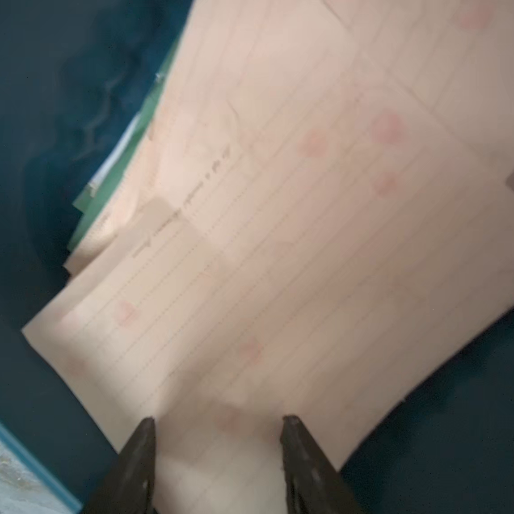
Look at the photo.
Q1. fingertips—the stationery paper located at <298, 254> distance in cm?
A1. I estimate 6.0cm.

